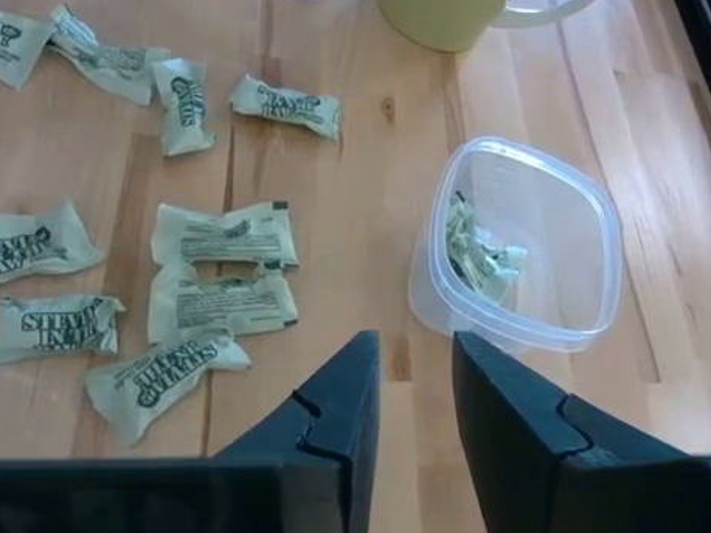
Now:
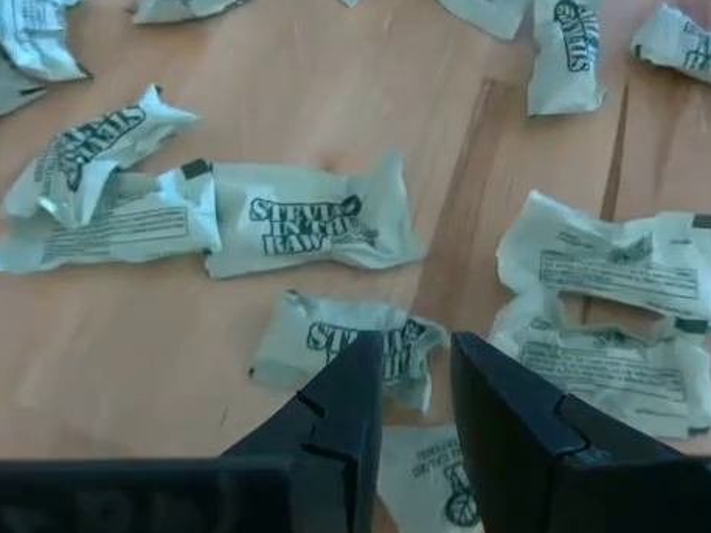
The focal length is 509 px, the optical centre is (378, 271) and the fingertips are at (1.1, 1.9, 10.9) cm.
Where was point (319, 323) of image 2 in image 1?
[28, 314]
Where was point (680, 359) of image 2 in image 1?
[270, 285]
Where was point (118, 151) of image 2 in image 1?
out of view
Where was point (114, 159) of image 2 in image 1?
out of view
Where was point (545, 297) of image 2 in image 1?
[183, 266]
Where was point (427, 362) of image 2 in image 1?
[114, 321]
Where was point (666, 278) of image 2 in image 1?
[259, 242]
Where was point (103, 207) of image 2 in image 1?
out of view
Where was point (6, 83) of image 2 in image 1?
out of view
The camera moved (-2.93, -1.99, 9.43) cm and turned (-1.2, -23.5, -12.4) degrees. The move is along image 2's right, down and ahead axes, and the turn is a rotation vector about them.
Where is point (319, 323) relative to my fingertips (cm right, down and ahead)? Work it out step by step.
In image 1: (28, 314)
Lens distortion: small
Without the rotation = (28, 314) rotated by (1.2, 23.5, 12.4) degrees = (278, 254)
Parallax in y = 254 − 323 = -69 px
Pixels from centre = 254 − 271 = -17 px
Depth = (focal length × move down − pixels from centre × move ahead) ÷ parallax = (509 × (-1.99) − (-17) × 9.43) ÷ (-69) = (-1012.91 − (-160.31)) ÷ (-69) = -852.6 ÷ (-69) = 12.4 cm
Right of the camera = (x − centre x) × depth ÷ focal length = (319 − 378) × 12.4 ÷ 509 = -1.4 cm
Down from the camera = (y − centre y) × depth ÷ focal length = (323 − 271) × 12.4 ÷ 509 = 1.3 cm
Offset = (right, down, depth) − fingertips = (-1.4, 1.3, 12.4) − (1.1, 1.9, 10.9) = (-2.5, -0.6, 1.5) cm
If I closed now, would that point be between the fingertips? maybe
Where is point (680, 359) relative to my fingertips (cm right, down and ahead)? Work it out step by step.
In image 1: (270, 285)
Lens distortion: small
Without the rotation = (270, 285) rotated by (1.2, 23.5, 12.4) degrees = (481, 274)
Parallax in x = 481 − 680 = -199 px
Pixels from centre = 481 − 378 = 103 px
Depth = (focal length × move right − pixels from centre × move ahead) ÷ parallax = (509 × (-2.93) − 103 × 9.43) ÷ (-199) = (-1491.37 − 971.29) ÷ (-199) = -2462.66 ÷ (-199) = 12.4 cm
Right of the camera = (x − centre x) × depth ÷ focal length = (680 − 378) × 12.4 ÷ 509 = 7.4 cm
Down from the camera = (y − centre y) × depth ÷ focal length = (359 − 271) × 12.4 ÷ 509 = 2.1 cm
Offset = (right, down, depth) − fingertips = (7.4, 2.1, 12.4) − (1.1, 1.9, 10.9) = (6.3, 0.2, 1.5) cm
If I closed now, would that point be between the fingertips? no
